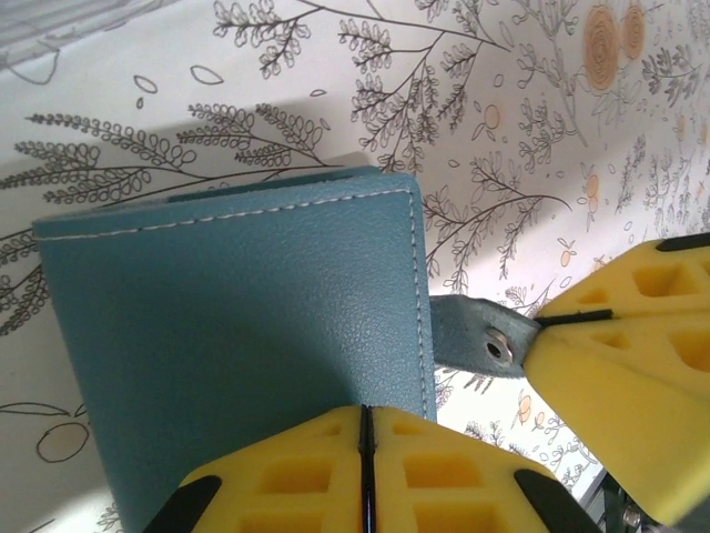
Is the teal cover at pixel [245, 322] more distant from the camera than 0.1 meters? nope
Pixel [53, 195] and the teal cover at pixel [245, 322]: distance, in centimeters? 4.3
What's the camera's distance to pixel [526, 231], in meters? 0.186
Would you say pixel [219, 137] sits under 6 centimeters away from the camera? nope
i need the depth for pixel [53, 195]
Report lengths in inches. 3.1
